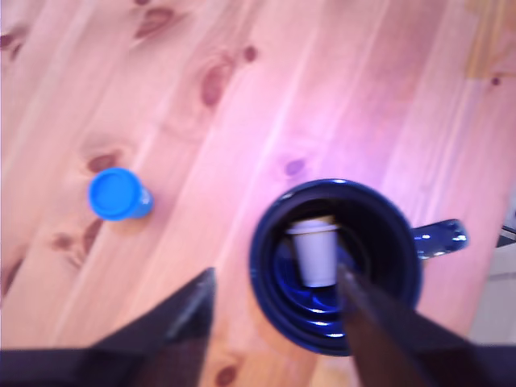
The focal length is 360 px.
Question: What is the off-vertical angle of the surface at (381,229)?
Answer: 2 deg

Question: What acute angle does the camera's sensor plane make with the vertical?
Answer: 79 deg

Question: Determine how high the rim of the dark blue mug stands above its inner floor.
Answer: 0.09 m

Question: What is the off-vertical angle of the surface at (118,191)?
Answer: 90 deg

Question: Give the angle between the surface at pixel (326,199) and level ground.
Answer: 82 deg

